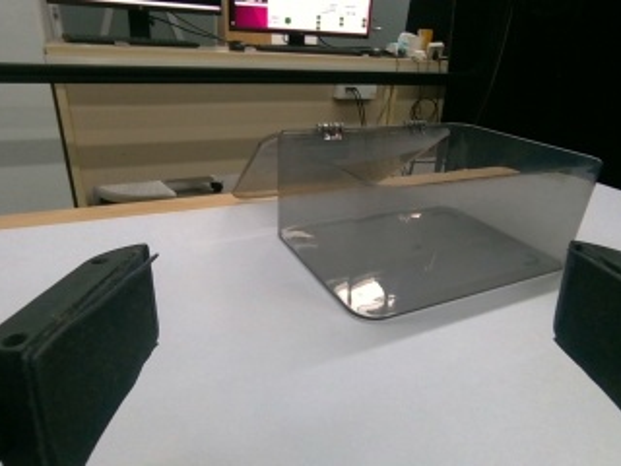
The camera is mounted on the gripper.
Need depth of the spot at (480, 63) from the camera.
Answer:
I'd say 143.6 cm.
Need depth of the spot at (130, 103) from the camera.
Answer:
I'd say 131.6 cm.
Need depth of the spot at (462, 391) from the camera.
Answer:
I'd say 23.6 cm.
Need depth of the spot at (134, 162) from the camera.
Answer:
I'd say 139.9 cm.
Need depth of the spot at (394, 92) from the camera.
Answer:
I'd say 166.5 cm.
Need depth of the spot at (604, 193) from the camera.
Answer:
I'd say 58.9 cm.
